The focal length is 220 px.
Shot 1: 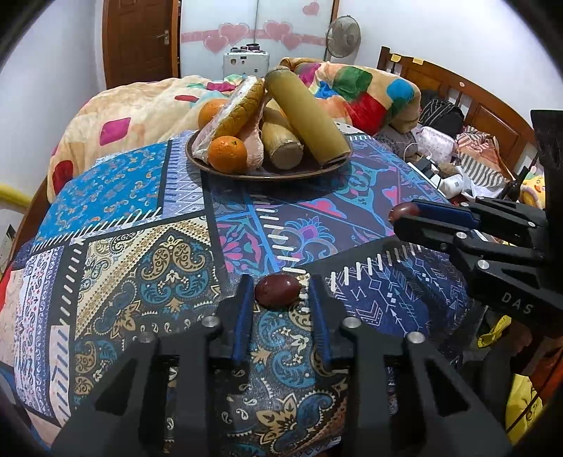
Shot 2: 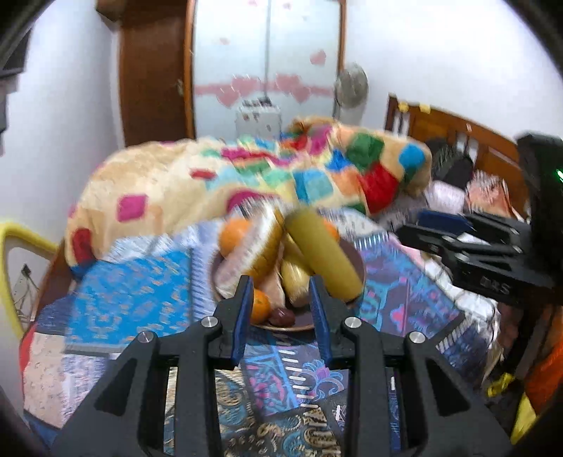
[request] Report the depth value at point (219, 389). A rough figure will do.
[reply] Approx. 15cm
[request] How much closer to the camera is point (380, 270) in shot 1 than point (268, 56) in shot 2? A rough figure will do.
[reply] 141cm
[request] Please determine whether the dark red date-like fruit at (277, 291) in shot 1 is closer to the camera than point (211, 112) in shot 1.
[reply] Yes
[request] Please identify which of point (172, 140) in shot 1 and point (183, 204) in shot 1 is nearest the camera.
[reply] Point (183, 204) in shot 1
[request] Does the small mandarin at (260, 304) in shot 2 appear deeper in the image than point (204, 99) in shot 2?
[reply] No
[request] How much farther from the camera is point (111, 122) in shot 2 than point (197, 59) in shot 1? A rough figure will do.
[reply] 31cm
